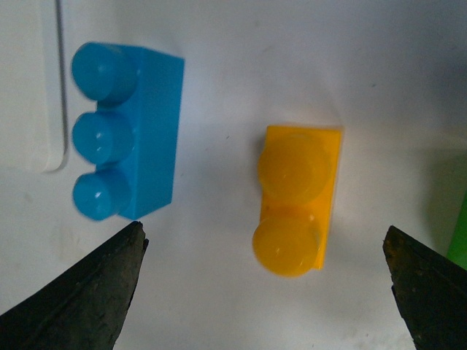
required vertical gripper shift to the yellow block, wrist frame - Up by 0.02 m.
